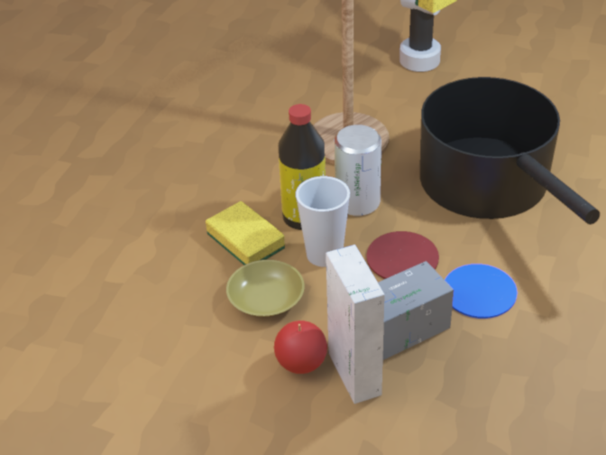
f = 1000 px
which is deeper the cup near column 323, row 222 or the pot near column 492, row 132 pot
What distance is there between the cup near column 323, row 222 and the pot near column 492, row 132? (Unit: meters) 0.4
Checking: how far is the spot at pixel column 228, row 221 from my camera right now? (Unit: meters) 1.4
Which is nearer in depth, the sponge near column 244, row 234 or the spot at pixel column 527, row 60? sponge near column 244, row 234
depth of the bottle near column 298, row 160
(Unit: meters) 1.4
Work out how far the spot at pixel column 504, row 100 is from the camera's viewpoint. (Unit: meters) 1.5
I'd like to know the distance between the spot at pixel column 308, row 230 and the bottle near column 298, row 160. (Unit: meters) 0.1
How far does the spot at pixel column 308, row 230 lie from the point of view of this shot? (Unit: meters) 1.3
